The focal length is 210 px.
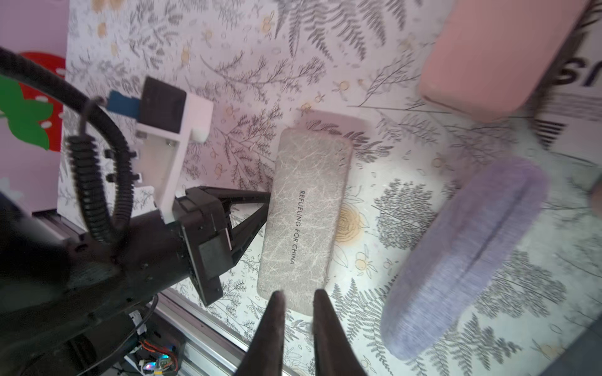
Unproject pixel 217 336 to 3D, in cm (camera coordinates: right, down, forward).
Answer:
(-10.5, 18.2, 27.4)

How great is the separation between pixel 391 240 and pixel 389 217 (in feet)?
0.071

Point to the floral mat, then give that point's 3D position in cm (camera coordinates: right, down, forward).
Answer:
(228, 49), at (-8.1, -14.9, 24.5)

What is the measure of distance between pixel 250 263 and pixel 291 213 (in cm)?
9.8

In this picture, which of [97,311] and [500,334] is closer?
[97,311]

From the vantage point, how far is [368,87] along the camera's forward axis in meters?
0.206

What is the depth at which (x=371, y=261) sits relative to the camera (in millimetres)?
214

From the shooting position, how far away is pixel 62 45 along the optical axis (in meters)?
0.347

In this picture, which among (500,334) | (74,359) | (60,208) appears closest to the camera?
(500,334)

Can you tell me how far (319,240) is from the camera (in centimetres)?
19.1

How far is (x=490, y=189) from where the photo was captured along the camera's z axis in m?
0.151

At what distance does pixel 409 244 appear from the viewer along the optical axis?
20.3cm

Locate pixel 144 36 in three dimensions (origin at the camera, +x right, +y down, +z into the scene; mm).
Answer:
(-202, -184, 277)

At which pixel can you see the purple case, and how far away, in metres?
(465, 253), 0.157 metres

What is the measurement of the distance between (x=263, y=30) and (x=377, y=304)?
298 mm

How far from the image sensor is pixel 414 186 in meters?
0.200

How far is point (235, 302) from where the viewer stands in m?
0.263

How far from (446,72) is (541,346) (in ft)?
0.748

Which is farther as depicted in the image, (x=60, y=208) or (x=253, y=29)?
(x=60, y=208)
